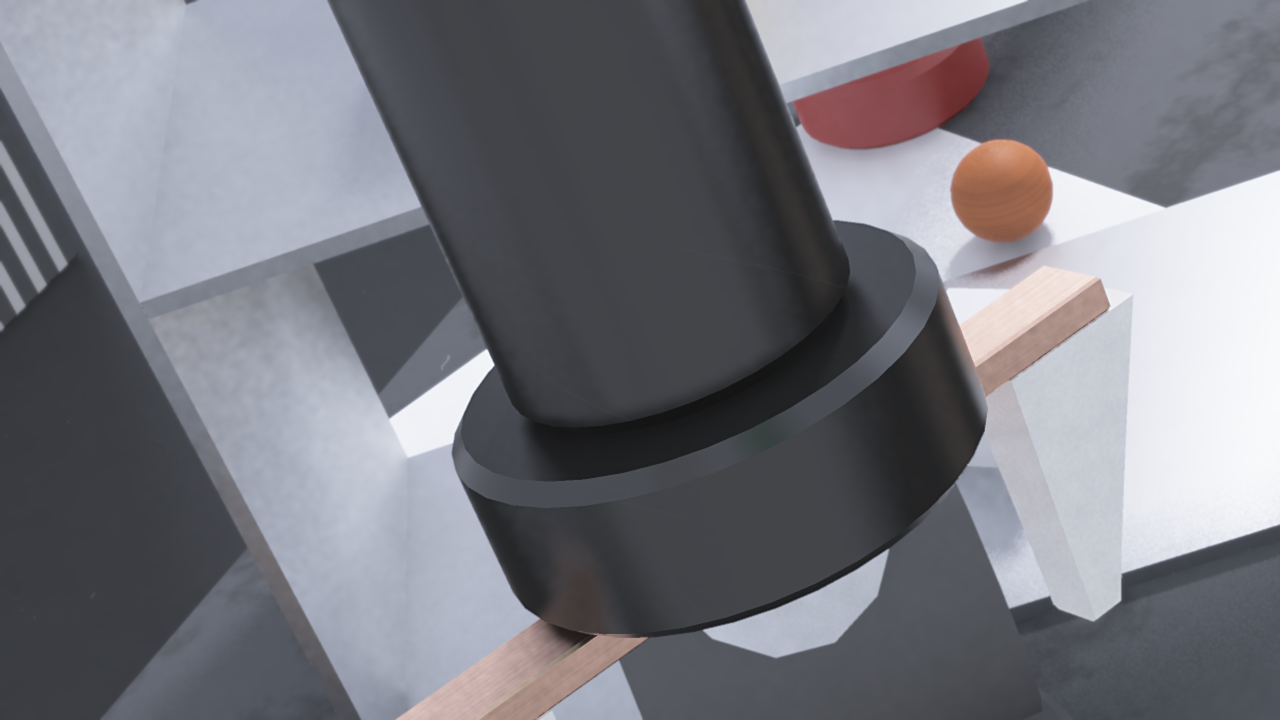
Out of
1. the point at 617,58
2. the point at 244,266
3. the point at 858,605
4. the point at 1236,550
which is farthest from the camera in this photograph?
the point at 1236,550

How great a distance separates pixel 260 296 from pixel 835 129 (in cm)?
33.9

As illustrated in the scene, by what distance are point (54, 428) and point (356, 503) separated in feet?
6.319

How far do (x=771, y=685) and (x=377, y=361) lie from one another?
2.070 meters

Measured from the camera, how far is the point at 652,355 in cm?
40.1

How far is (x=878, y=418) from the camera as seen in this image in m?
0.403

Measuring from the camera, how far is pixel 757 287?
0.402 m

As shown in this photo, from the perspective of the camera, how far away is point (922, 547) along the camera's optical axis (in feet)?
2.874

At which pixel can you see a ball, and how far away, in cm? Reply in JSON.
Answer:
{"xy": [1001, 191], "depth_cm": 123.7}

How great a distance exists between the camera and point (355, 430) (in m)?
1.205

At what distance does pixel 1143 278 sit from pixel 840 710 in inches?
14.72

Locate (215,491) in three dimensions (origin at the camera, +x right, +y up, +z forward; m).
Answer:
(-0.398, -0.123, 2.833)

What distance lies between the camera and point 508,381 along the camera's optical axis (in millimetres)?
418

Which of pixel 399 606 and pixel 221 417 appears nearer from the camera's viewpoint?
pixel 221 417

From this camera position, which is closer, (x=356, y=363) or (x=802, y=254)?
(x=802, y=254)

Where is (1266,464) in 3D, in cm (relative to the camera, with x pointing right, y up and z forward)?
(22.4, -3.7, 108.1)

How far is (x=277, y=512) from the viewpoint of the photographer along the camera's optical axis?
105.6 centimetres

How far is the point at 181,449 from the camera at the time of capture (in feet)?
9.567
